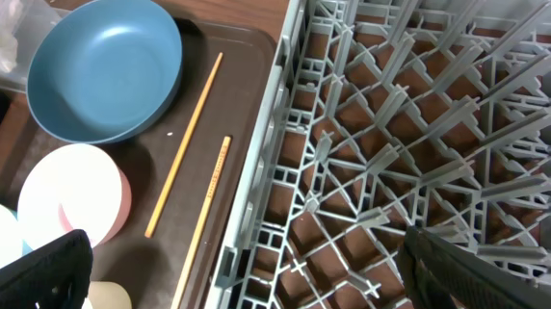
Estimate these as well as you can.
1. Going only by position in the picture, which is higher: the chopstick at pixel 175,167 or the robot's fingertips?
the chopstick at pixel 175,167
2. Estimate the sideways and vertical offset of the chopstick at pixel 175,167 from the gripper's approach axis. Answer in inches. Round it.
left by 3 in; down by 4 in
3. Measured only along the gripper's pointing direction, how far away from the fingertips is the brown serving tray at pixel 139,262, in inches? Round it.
7 in
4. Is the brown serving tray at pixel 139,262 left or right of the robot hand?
left
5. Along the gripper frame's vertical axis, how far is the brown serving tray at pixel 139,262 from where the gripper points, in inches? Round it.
down by 7 in
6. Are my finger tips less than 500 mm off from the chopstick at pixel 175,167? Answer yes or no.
yes
